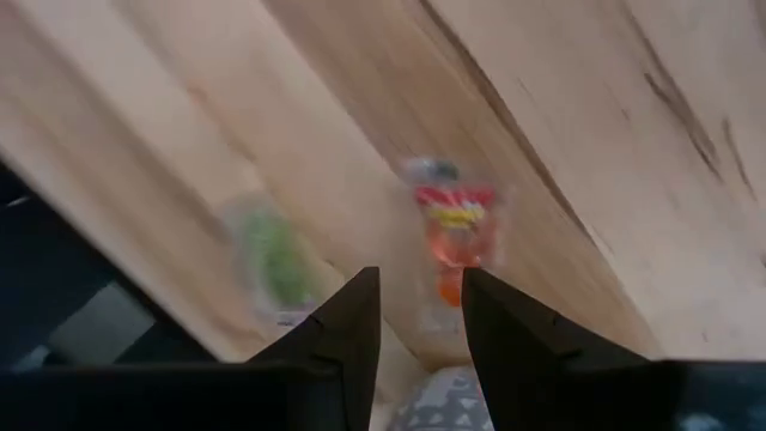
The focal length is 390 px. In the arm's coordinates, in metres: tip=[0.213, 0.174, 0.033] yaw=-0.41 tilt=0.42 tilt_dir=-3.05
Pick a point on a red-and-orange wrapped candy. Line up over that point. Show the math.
Red-and-orange wrapped candy: at (455, 228)
Spot straight below the gripper: (459, 218)
Gap right in the picture ≈ -0.002 m
Gap up in the picture ≈ -0.004 m
Picture right, in the arm's axes = (cos(yaw), sin(yaw)) = (cos(-0.41), sin(-0.41)) = (0.917, -0.399)
Picture up, in the arm's axes = (-sin(yaw), cos(yaw)) = (0.399, 0.917)
Move = gap right × picture right + gap up × picture up = -0.002 × (0.917, -0.399) + (-0.004) × (0.399, 0.917) = (-0.003, -0.003) m
Target = tip + move = (0.213, 0.174) + (-0.003, -0.003) = (0.210, 0.171) m
Distance to move = √((-0.003)² + (-0.003)²) = 0.004 m
Already lined up (within 0.02 m)? 0.004 < 0.02, so yes
